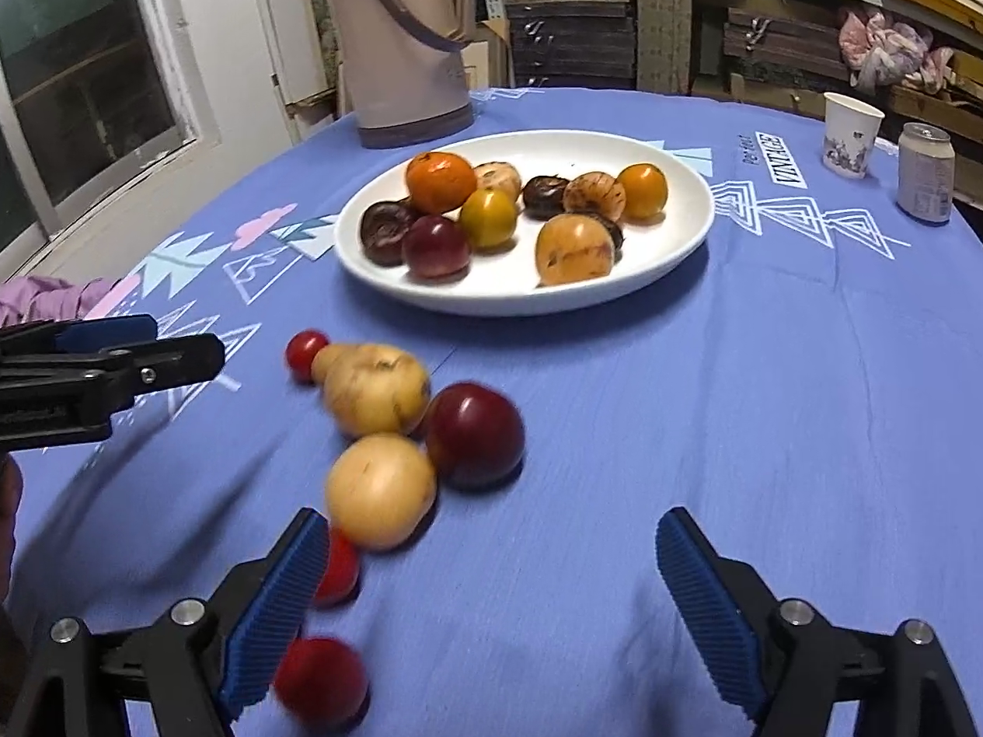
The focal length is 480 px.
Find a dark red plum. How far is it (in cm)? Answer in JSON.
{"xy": [475, 433], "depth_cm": 17.2}
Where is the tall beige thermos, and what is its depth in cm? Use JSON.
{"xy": [406, 19], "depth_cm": 40.6}
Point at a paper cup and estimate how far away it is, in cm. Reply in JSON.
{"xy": [852, 133], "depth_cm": 33.4}
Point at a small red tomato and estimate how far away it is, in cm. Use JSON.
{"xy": [303, 352], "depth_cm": 23.7}
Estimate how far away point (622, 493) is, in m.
0.180
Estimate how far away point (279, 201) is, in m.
0.463
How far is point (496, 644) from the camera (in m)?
0.145
